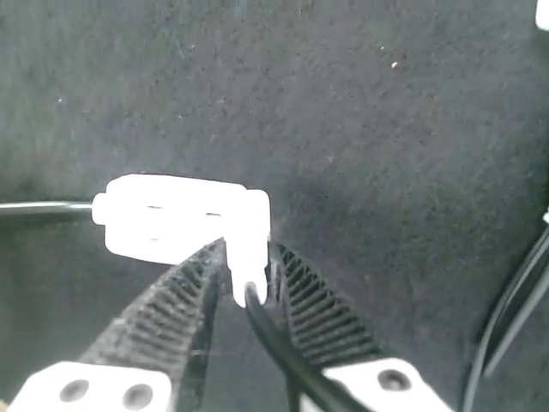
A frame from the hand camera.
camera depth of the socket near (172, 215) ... 0.139m
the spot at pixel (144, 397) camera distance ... 0.074m
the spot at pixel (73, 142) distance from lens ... 0.149m
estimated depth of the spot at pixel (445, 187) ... 0.145m
